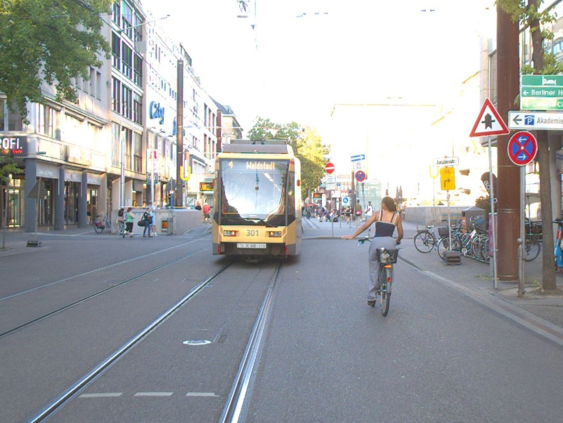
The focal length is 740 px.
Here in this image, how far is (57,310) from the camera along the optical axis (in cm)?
1184

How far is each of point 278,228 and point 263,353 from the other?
11.5 metres

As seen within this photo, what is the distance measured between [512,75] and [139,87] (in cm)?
5581

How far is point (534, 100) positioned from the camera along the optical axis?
50.7 ft

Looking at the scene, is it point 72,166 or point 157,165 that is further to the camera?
point 157,165

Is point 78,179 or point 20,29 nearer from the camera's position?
point 20,29

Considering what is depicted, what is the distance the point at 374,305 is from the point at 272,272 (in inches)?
313

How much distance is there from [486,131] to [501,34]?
2.89 metres

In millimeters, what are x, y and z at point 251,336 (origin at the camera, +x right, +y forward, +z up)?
(-366, 9294, -1474)

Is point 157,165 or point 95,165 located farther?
point 157,165

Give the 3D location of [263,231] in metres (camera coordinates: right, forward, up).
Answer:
(-0.46, 19.52, -0.49)

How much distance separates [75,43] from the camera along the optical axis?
26.0 metres

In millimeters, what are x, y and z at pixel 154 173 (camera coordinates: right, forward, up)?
(-11860, 70961, 3408)

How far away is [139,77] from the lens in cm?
6940

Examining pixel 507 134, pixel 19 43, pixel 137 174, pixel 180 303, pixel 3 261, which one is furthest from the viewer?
pixel 137 174

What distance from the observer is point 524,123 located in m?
13.2

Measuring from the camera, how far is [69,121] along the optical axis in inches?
1927

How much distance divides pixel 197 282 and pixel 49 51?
11569mm

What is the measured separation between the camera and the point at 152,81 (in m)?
71.3

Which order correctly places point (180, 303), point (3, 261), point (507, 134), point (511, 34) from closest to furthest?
point (180, 303) → point (507, 134) → point (511, 34) → point (3, 261)

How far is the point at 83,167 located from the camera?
2015 inches

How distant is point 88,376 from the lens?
280 inches

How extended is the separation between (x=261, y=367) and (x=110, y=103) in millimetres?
52420
